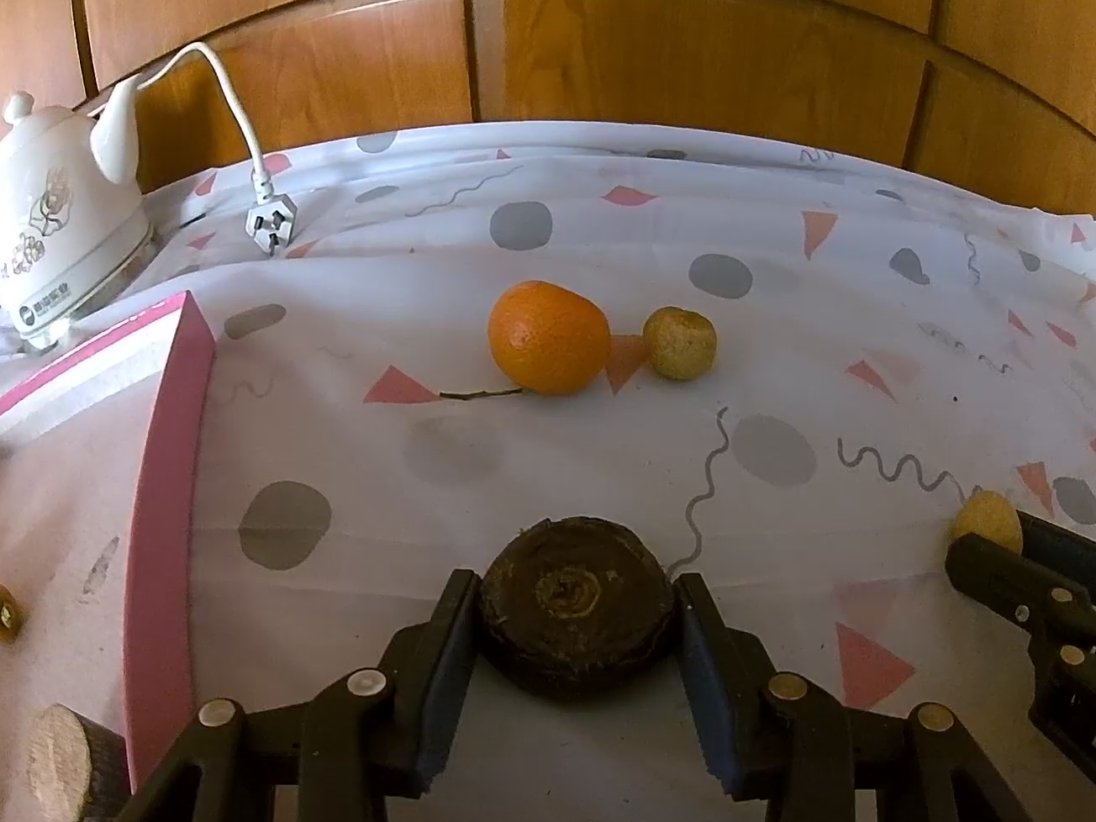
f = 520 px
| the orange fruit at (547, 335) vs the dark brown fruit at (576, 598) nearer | the dark brown fruit |
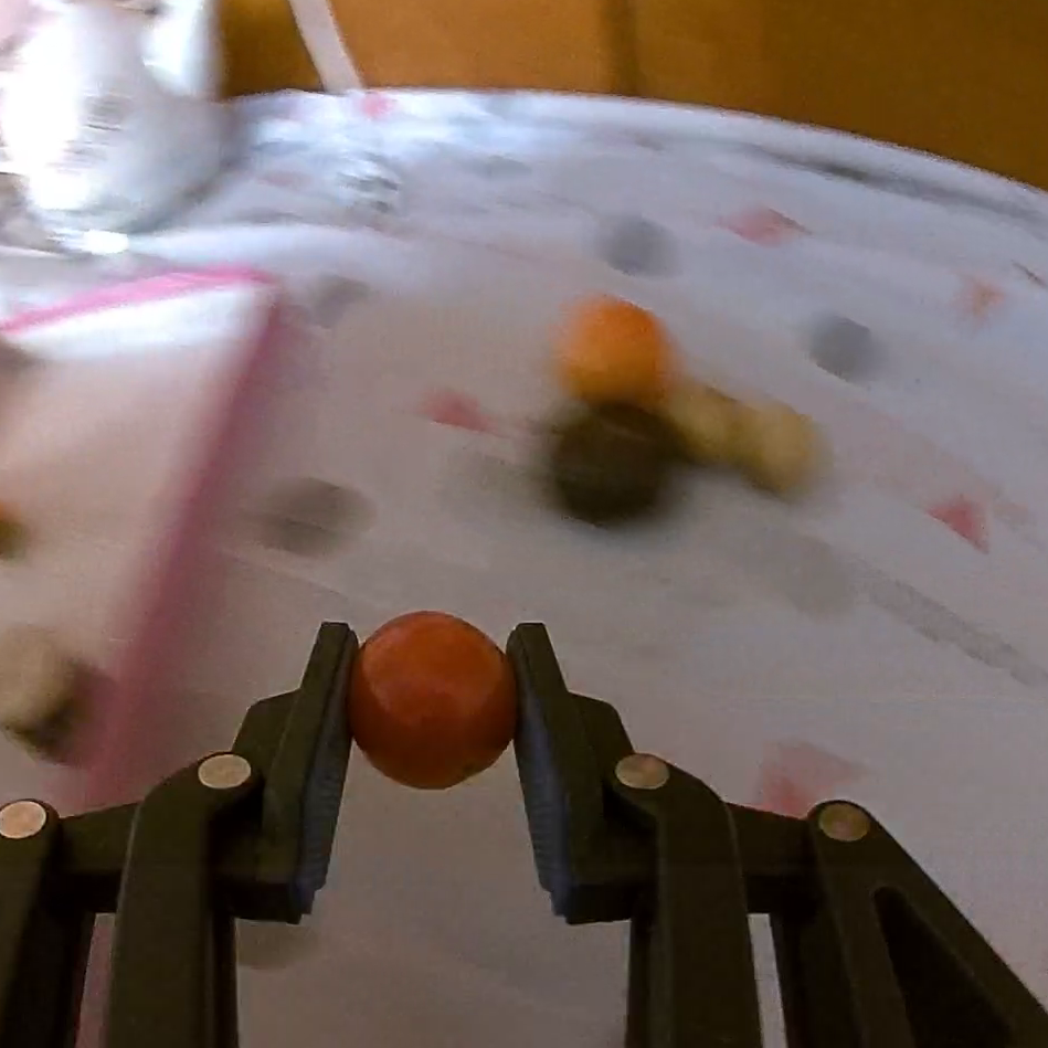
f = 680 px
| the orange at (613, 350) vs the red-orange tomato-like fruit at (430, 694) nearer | the red-orange tomato-like fruit |
